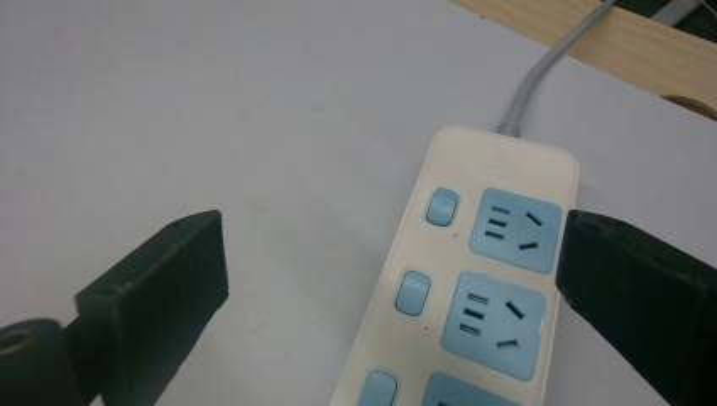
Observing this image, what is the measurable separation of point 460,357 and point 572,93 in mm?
181

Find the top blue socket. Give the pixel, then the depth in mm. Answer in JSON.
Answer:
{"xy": [521, 219], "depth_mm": 159}

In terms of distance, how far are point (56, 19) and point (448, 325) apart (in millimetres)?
449

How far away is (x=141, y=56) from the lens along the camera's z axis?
30.5cm

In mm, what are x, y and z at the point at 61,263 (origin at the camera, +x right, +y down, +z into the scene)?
(-173, 35, 213)

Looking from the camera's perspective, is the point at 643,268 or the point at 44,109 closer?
the point at 643,268

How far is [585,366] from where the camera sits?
0.155m

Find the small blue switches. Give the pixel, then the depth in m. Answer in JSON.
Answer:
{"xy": [442, 207], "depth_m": 0.166}

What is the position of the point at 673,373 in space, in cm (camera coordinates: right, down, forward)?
(5.8, 3.1, 6.7)

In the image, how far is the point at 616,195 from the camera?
190 millimetres

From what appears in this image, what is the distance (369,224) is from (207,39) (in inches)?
8.79

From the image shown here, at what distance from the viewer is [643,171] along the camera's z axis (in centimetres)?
19.5

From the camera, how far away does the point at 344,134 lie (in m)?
0.234

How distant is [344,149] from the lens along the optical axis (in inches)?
8.97

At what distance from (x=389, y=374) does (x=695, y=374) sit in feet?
0.304

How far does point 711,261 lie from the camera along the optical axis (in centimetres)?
16.8

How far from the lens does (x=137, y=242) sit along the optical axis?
21.3 cm

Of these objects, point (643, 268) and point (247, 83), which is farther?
point (247, 83)

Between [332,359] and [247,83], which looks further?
[247,83]
